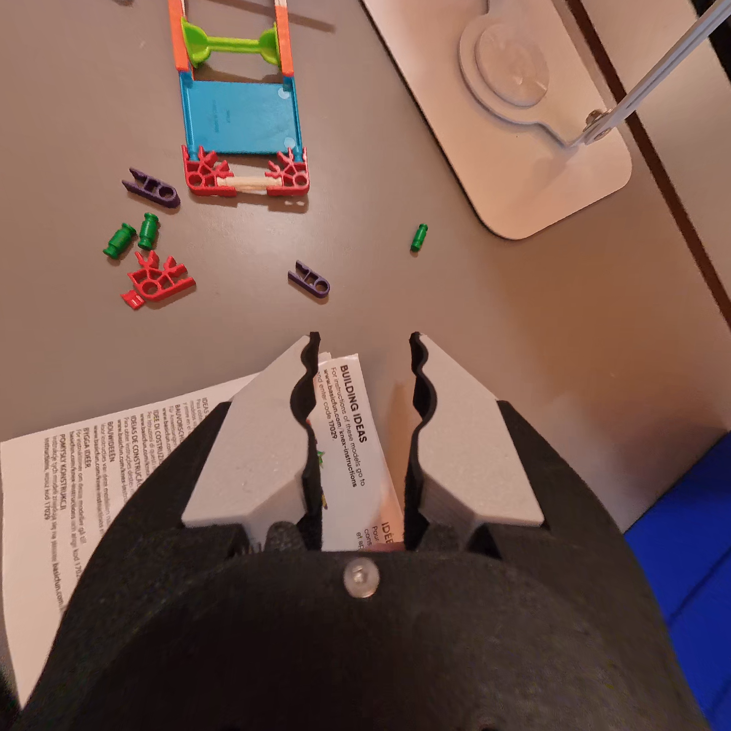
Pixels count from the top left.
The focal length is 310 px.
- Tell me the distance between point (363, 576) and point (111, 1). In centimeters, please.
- 28.8 centimeters.
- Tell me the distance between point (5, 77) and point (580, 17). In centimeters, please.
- 41.1 centimeters.
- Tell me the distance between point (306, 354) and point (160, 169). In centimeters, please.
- 13.8 centimeters.
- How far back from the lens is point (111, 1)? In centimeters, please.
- 16.3 centimeters.
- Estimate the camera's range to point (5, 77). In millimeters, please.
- 146 millimeters.
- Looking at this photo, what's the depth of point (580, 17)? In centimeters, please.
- 26.5 centimeters.
